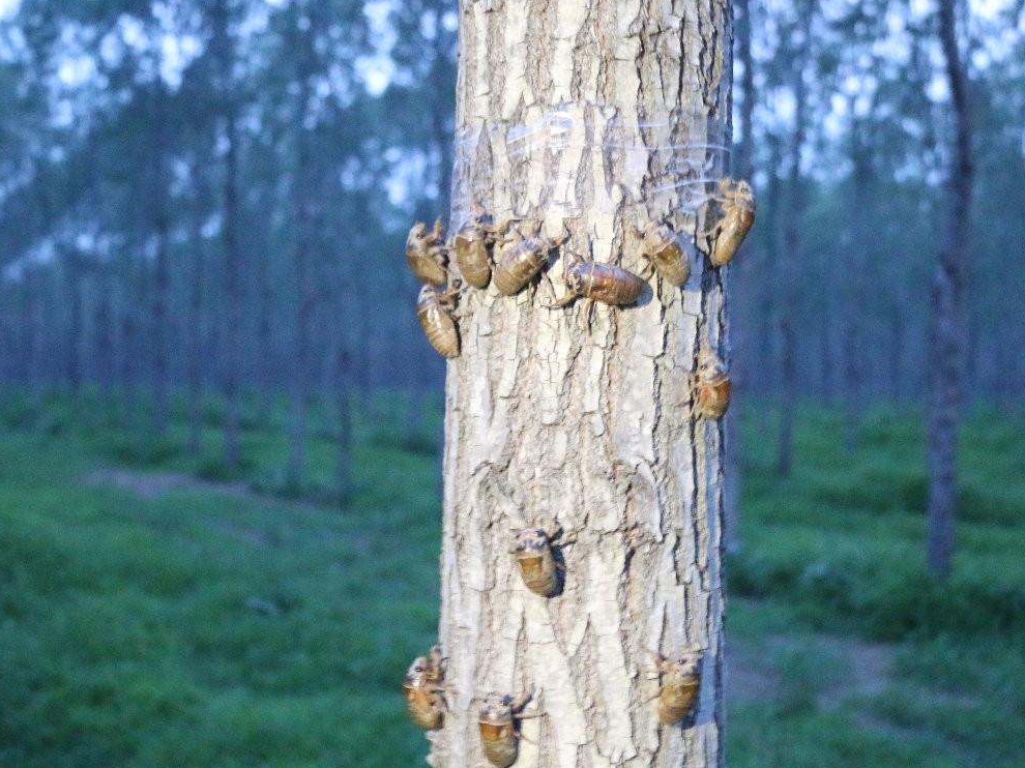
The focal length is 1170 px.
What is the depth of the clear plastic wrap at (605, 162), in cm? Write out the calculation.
Edges: (454, 162), (726, 162)
Physical size ≈ 36.5 cm
Size in pixels = 726 - 454 = 272 px
Distance = focal length * physical size / size in pixels = 1170 * 36.5 / 272 = 157.0 cm
